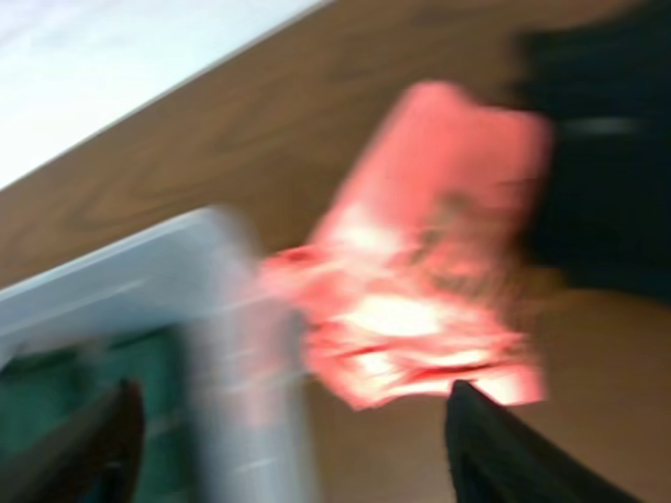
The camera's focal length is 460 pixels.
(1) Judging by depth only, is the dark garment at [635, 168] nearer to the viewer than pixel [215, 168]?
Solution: Yes
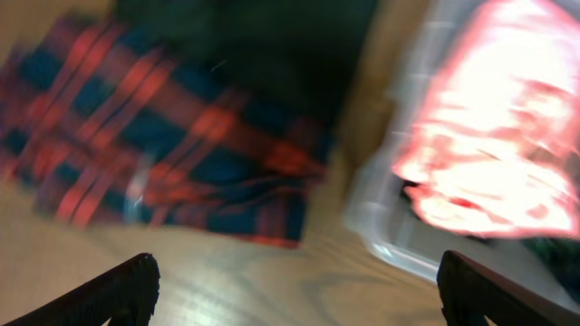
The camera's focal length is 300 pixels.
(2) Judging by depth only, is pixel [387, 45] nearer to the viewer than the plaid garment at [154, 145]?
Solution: No
